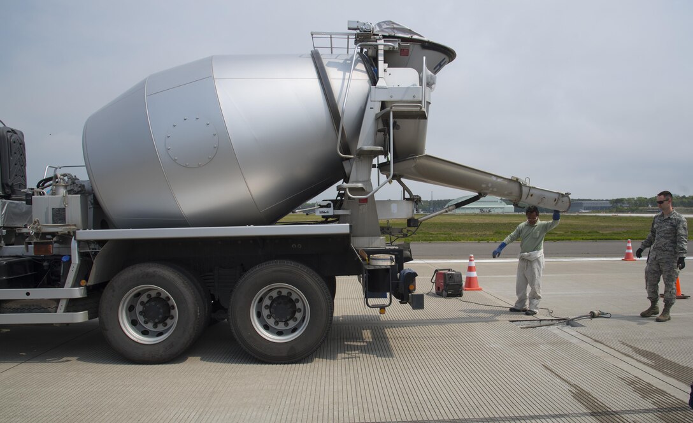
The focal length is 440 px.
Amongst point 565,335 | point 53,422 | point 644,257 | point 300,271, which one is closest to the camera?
point 53,422

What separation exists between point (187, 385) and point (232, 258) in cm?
146

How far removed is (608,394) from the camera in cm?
384

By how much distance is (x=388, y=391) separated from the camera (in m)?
3.95

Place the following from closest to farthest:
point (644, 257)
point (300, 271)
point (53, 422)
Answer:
point (53, 422)
point (300, 271)
point (644, 257)

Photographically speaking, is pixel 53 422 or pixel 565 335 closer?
pixel 53 422

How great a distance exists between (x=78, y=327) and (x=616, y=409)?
6768 mm

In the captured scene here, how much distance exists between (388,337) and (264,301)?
1763 mm

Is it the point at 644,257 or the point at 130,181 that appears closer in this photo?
the point at 130,181

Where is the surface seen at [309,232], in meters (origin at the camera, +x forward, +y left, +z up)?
(4.65, 0.40, -0.22)

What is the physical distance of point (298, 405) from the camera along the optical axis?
12.2 feet

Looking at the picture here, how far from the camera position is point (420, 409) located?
3.58 meters

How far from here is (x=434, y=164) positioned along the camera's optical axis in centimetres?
568

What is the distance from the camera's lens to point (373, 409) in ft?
11.9

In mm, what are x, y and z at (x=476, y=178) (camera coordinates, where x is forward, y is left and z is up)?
(5867, -1756, 442)

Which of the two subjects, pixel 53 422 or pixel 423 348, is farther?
pixel 423 348

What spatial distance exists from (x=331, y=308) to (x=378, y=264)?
704 millimetres

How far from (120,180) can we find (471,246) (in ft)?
51.6

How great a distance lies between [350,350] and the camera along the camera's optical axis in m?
5.10

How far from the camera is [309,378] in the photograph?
4297 millimetres

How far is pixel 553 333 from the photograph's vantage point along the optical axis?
18.6 ft

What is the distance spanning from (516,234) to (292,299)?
13.7 feet

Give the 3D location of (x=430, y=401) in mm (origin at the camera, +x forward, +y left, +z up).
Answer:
(3717, -721, -1624)
